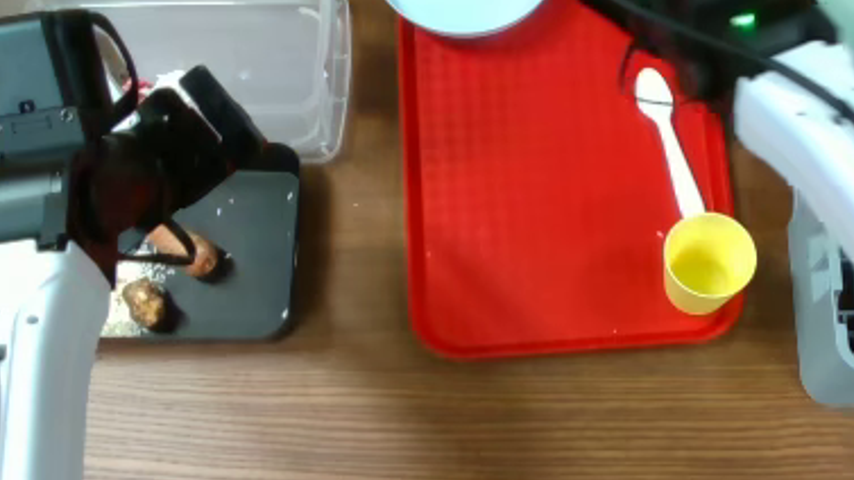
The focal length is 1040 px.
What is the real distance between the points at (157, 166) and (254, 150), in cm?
7.2
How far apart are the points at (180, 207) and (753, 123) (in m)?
0.37
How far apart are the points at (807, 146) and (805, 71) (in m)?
0.05
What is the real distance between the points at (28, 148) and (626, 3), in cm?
39.7
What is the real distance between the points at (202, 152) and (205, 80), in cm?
5.2
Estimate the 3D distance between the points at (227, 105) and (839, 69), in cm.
38.6
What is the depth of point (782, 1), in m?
0.60
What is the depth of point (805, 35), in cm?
58.1
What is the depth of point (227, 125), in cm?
68.1
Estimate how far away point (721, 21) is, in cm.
59.6
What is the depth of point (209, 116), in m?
0.68
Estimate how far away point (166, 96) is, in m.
0.66
